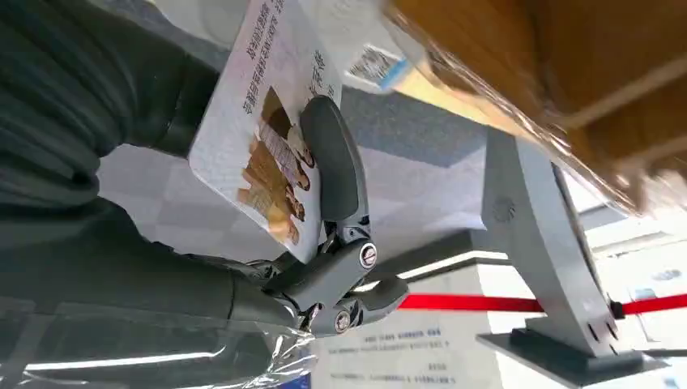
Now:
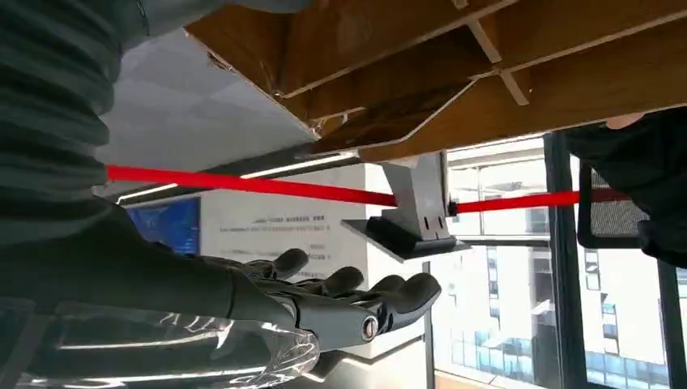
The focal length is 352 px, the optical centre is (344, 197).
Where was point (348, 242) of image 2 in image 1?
[473, 361]
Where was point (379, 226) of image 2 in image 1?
[527, 341]
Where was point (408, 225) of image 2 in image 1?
[568, 338]
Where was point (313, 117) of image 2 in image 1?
[607, 160]
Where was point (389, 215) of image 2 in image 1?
[537, 326]
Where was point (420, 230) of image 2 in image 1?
[588, 343]
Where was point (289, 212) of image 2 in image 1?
[400, 328]
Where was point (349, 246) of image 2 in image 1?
[475, 366]
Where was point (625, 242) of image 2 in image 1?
out of view
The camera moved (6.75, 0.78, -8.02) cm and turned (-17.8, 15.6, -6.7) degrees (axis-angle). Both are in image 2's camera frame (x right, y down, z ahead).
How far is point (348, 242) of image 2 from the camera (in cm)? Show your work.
In image 1: (473, 361)
Lens distortion: small
Without the rotation = (473, 361) rotated by (17.8, -15.6, 6.7) degrees = (354, 243)
Parallax in x = 354 − 348 = 6 px, too small to triangulate
Depth by eye ≈ 339.3 cm
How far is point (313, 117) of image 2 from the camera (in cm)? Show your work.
In image 1: (607, 160)
Lens distortion: small
Without the rotation = (607, 160) rotated by (17.8, -15.6, 6.7) degrees = (500, 81)
Parallax in x = 500 − 313 = 187 px
Pixels from centre = 500 − 344 = 156 px
Depth = (focal length × move right − pixels from centre × move ahead) / parallax = (352 × 6.75 − 156 × (-8.02)) / 187 = (2376 − (-1251.12)) / 187 = 3627.12 / 187 = 19.4 cm
